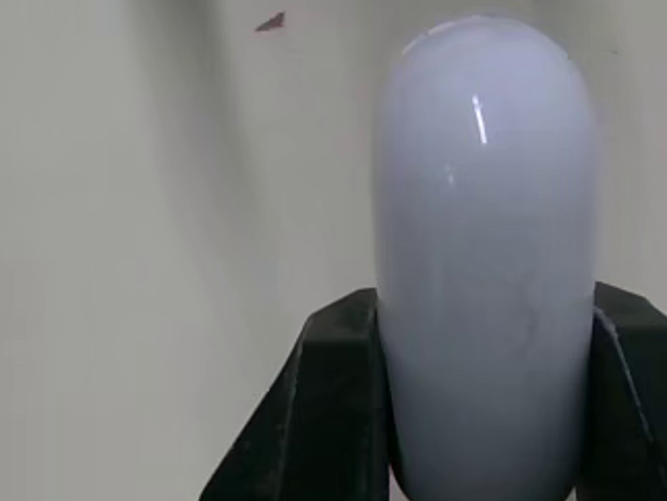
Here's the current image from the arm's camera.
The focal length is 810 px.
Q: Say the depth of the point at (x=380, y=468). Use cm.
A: 6.7 cm.
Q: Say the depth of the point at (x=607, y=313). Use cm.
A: 7.6 cm.
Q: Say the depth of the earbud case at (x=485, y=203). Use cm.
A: 7.0 cm.
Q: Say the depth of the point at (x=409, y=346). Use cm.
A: 7.5 cm.
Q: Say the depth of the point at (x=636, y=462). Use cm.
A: 6.4 cm.
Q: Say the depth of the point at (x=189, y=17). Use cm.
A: 16.8 cm.
